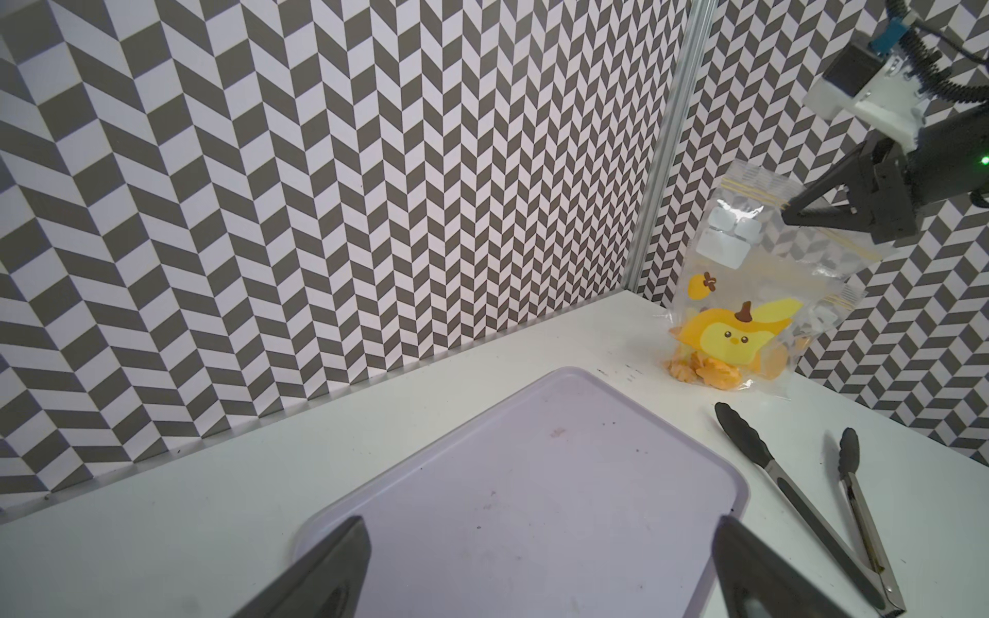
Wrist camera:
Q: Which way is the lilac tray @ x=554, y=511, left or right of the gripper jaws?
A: Right
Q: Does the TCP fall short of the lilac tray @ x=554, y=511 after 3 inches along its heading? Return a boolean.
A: True
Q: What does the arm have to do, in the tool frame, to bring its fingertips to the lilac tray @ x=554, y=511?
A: 1.3 inches right, 8.5 inches down and 6.5 inches forward
